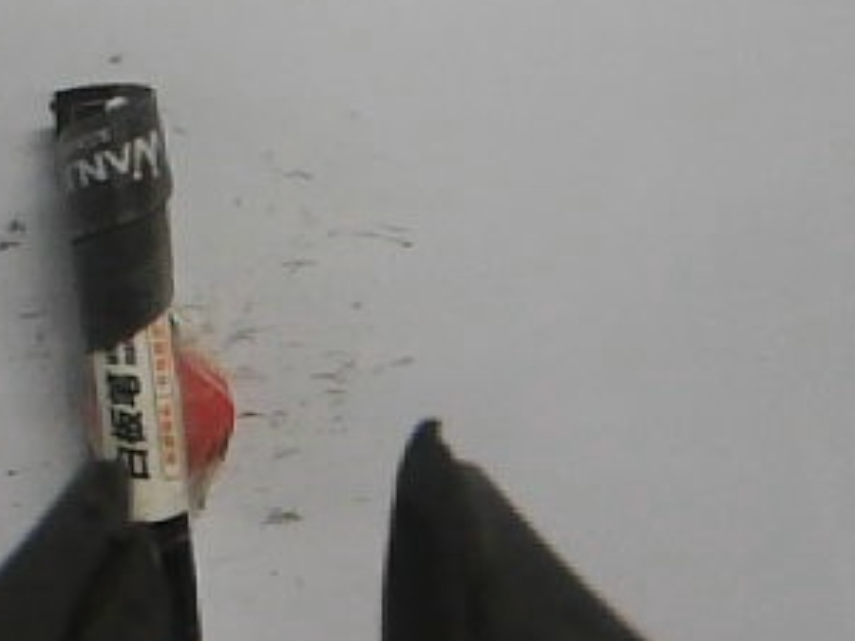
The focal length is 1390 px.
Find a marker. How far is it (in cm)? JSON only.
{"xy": [106, 123], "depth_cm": 25.4}
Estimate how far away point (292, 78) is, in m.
0.274
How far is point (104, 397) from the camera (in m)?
0.259
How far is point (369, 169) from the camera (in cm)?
27.9
